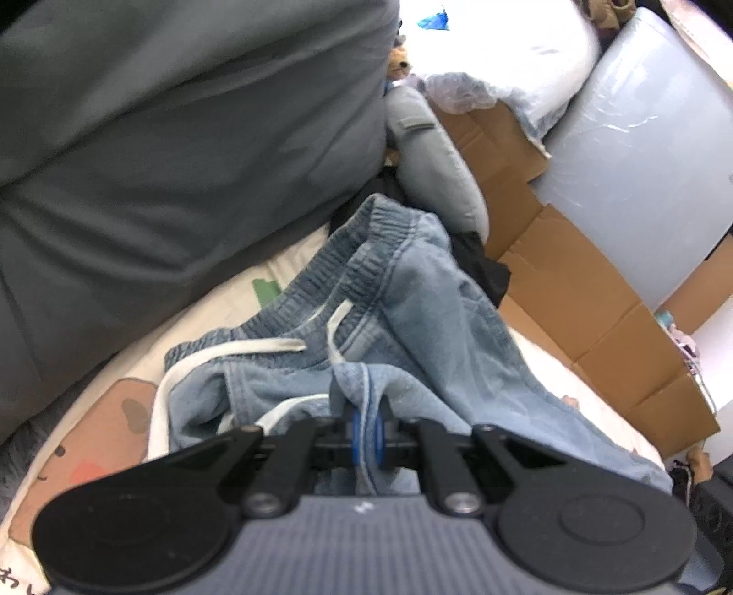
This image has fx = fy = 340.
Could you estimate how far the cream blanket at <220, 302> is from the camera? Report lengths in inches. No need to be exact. Looks like 12 inches.
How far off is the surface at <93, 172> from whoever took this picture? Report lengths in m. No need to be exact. It's about 0.14 metres away.
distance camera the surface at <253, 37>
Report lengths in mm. Roughly 159 millimetres from the viewpoint.
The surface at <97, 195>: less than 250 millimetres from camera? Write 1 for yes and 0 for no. 1
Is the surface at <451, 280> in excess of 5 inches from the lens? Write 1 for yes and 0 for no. 1
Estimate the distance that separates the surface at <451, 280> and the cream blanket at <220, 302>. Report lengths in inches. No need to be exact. My estimate is 8 inches.
